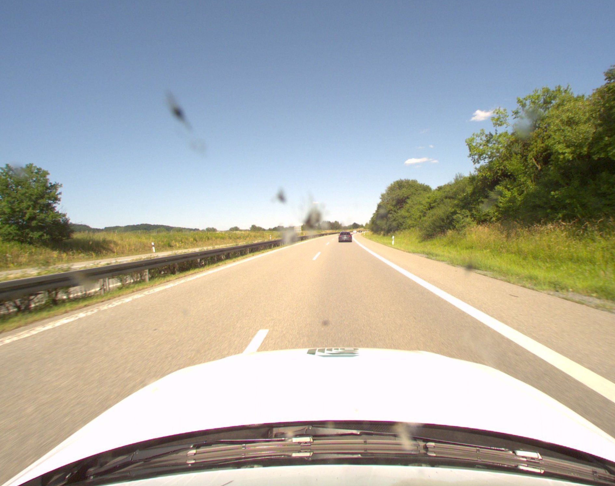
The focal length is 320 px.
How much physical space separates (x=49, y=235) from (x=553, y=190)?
35.6 m

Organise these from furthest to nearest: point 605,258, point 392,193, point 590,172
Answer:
point 392,193, point 590,172, point 605,258

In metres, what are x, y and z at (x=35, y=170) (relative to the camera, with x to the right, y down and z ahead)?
(-22.63, -6.02, 27.85)

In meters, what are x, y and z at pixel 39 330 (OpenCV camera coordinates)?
(-4.17, 1.35, 5.34)

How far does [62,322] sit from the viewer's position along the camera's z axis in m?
5.78

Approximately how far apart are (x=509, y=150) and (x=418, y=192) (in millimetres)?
32315

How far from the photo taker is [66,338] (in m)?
4.92

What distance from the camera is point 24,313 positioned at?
280 inches

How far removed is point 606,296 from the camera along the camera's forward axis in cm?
654

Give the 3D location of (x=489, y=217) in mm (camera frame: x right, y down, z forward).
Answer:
(12409, -1724, 20533)

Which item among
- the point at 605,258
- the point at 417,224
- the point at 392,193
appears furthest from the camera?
the point at 392,193

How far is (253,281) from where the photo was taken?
9735mm

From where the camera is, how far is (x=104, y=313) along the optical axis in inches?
247

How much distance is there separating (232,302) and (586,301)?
23.7ft

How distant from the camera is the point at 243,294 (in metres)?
7.76

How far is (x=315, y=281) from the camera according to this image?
9562mm

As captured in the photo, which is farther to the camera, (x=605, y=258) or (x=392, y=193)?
(x=392, y=193)

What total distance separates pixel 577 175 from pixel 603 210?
4.45 m

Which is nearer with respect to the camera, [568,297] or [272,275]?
[568,297]

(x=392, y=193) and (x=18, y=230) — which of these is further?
(x=392, y=193)

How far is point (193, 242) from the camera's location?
5148 cm

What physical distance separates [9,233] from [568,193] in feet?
119

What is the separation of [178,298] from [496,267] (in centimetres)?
1050
